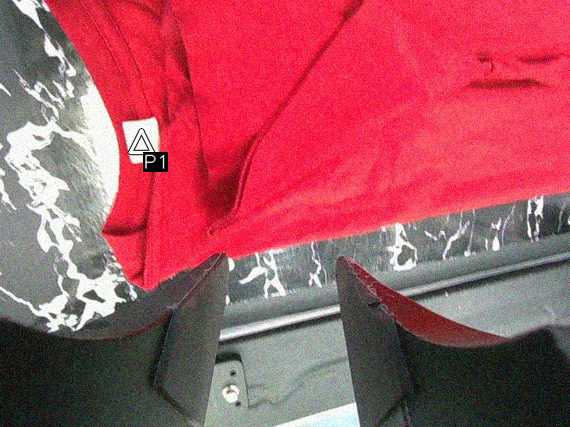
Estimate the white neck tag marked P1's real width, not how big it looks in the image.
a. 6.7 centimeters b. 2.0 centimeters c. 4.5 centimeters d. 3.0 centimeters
b.
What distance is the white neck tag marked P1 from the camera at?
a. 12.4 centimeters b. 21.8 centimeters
b.
